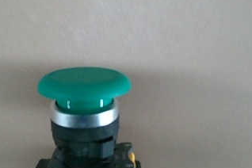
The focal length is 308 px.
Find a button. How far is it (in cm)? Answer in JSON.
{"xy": [83, 85], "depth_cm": 13.3}
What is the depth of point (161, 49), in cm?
23.0
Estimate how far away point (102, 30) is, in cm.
22.9
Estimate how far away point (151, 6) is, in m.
0.227
